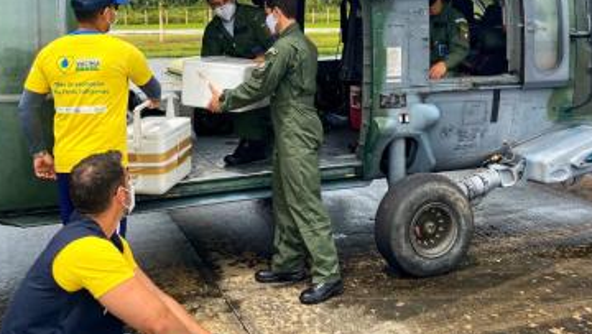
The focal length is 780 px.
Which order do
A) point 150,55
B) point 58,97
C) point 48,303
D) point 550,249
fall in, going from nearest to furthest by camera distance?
point 48,303
point 58,97
point 550,249
point 150,55

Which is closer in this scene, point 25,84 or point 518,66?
point 25,84

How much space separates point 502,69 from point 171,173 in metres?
2.96

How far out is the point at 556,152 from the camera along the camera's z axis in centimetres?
576

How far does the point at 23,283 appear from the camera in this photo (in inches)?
107

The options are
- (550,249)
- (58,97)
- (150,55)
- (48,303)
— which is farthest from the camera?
(150,55)

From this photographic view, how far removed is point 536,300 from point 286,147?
1943mm

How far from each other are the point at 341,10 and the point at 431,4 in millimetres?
1436

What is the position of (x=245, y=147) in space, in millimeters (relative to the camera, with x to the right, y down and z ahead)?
(-393, -158, 6209)

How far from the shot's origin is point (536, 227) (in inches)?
267

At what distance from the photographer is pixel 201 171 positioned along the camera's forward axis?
18.3 feet

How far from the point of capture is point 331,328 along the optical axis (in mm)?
4750

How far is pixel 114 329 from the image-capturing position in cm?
289

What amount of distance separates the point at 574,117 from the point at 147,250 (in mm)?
3652

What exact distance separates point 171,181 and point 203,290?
905mm

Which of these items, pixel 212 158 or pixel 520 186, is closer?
pixel 212 158

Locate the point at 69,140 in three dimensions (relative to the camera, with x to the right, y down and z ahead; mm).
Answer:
(-1240, -148, 4407)

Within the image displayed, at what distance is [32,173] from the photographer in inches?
189

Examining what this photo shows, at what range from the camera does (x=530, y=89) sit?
19.6 ft

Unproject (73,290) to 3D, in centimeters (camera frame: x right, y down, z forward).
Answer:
(-73, 41, 266)

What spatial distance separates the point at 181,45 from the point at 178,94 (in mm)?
20995

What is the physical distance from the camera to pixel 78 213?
9.33 ft

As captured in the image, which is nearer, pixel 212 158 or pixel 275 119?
pixel 275 119
